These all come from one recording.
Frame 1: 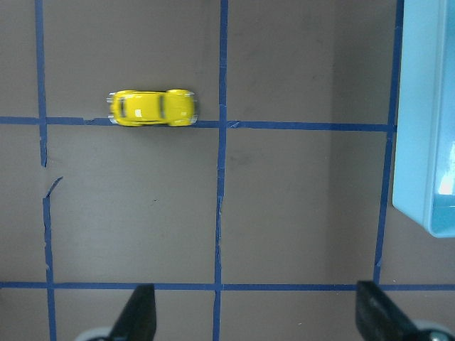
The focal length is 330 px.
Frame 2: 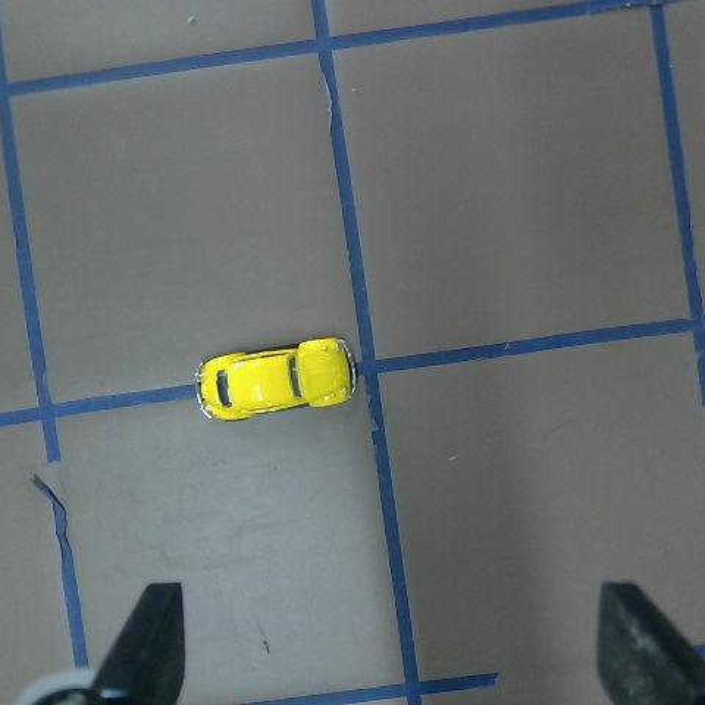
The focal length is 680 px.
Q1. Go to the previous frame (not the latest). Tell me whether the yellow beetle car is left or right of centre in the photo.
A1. Left.

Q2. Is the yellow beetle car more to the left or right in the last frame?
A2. Left.

